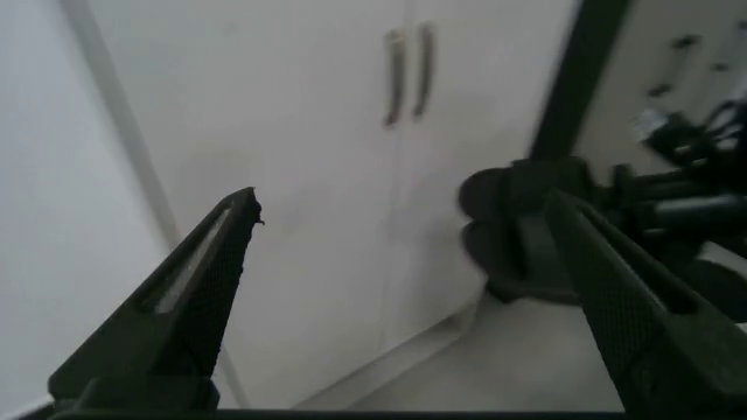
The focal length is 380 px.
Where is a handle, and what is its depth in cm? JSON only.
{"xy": [395, 36], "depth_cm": 26.2}
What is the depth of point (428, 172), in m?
0.356
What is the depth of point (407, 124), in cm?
30.9
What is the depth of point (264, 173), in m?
0.251
